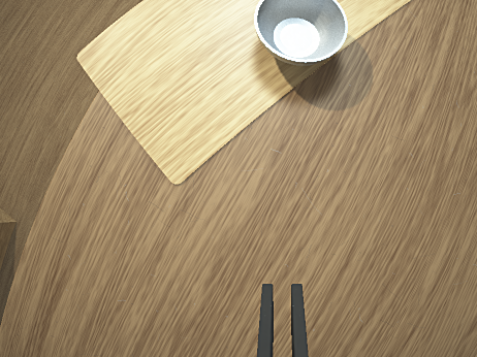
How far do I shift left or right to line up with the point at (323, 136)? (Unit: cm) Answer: Right: 4.9 centimetres.
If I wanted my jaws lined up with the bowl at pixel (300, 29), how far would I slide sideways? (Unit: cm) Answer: Right: 2.4 centimetres.
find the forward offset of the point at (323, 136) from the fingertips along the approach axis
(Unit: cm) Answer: 28.9 centimetres.
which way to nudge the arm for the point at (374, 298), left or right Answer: Right.
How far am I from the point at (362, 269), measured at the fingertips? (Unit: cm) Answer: 29.0 centimetres.
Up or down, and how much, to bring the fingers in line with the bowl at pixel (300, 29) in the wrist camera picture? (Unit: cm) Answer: Up: 12.6 centimetres.
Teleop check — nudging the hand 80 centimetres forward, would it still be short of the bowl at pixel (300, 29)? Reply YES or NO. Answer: NO.
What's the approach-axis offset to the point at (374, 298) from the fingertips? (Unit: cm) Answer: 21.6 centimetres.
